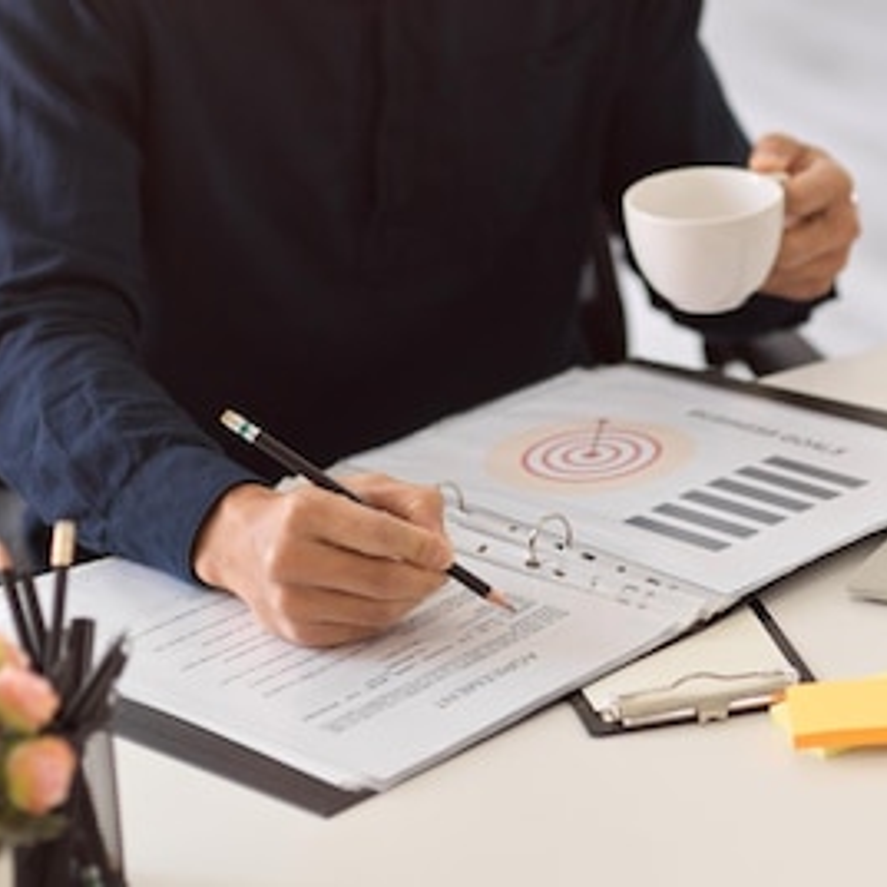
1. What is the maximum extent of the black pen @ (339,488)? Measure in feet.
0.5 feet
